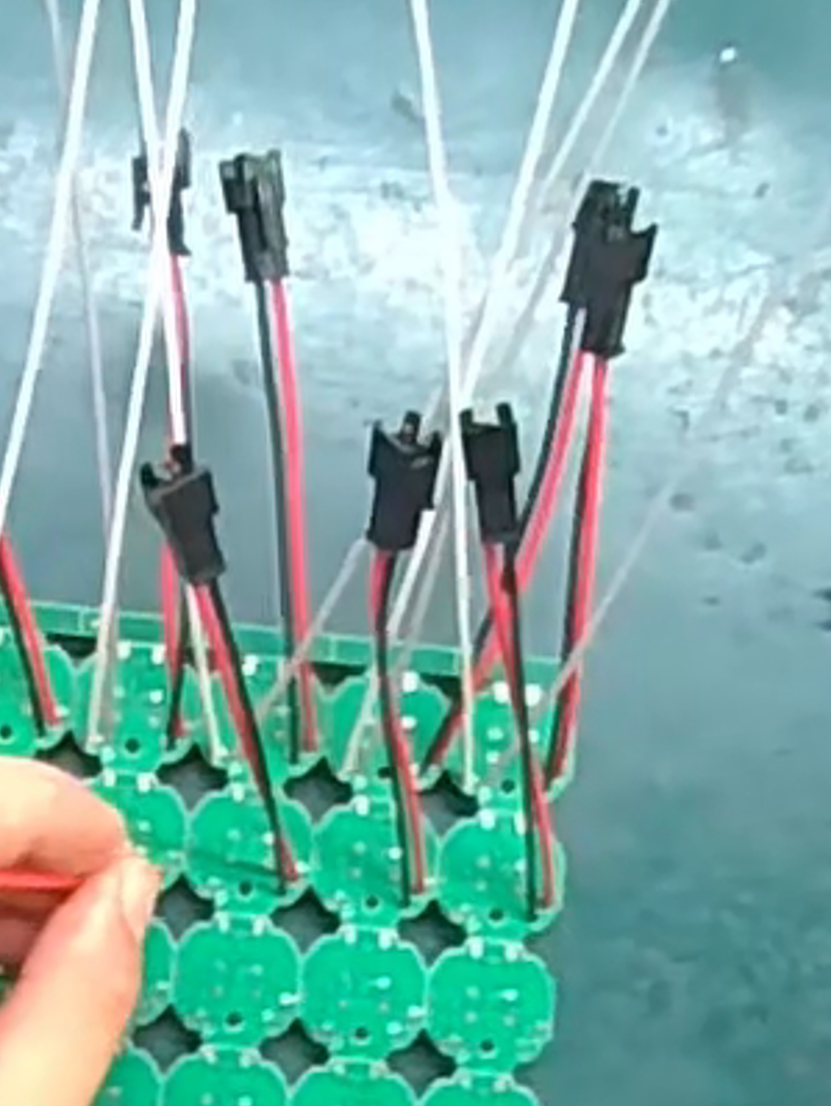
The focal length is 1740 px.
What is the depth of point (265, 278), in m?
0.272
